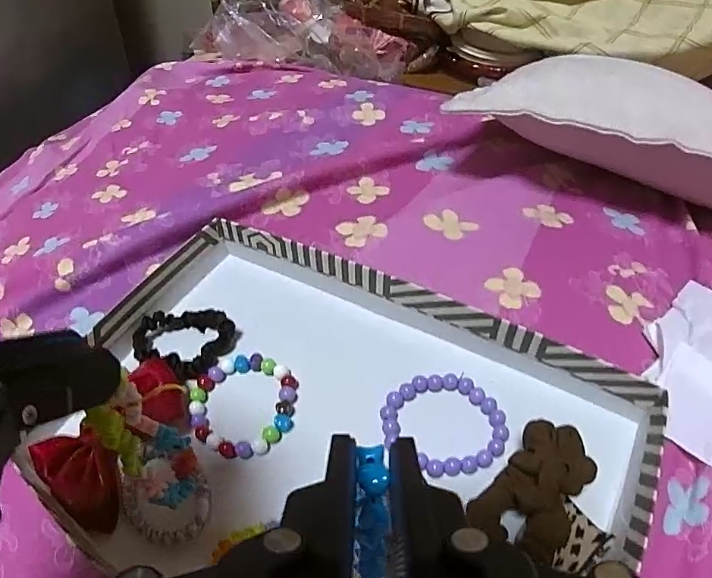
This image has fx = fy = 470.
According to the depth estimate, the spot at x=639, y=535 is 0.163 m from the camera.
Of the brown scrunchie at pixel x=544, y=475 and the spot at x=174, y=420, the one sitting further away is the spot at x=174, y=420.
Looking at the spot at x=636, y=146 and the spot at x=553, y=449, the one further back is the spot at x=636, y=146.
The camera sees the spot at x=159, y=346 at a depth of 0.301 m.
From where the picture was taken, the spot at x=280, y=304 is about 0.320 m away.
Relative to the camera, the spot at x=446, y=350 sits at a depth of 0.283 m.
